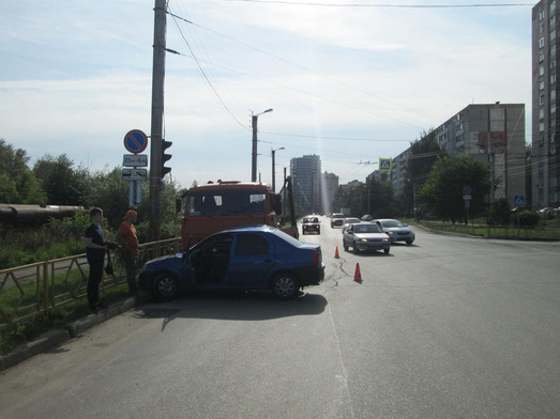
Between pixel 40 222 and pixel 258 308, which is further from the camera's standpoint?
pixel 40 222

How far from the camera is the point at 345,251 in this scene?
25190 millimetres

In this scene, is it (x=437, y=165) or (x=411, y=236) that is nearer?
(x=411, y=236)

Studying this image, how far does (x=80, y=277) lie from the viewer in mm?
8876

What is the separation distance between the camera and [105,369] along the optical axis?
5.83m

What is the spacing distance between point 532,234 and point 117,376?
34980mm

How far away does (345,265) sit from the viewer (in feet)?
59.5

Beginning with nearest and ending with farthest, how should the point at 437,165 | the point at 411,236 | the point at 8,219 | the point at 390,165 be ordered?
the point at 8,219
the point at 411,236
the point at 390,165
the point at 437,165

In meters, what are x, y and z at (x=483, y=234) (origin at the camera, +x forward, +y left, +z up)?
(38.06, -14.64, -1.82)

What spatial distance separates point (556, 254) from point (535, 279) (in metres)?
9.72

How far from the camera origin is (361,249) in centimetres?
2351

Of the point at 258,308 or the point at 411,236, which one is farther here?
the point at 411,236

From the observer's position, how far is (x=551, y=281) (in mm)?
13238

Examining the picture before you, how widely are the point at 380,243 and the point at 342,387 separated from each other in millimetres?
18480

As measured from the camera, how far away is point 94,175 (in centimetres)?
3003

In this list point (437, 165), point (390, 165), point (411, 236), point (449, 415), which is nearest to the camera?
point (449, 415)

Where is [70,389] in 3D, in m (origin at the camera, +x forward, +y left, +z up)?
(5.14, 2.11, -1.82)

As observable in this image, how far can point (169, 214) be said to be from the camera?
23.5m

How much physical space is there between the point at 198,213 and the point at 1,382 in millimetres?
8536

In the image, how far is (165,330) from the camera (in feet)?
25.8

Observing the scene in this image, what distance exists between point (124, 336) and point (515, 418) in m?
5.32

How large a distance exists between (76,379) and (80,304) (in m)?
3.61

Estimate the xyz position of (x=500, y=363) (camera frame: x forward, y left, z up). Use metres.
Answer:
(5.94, -2.49, -1.75)
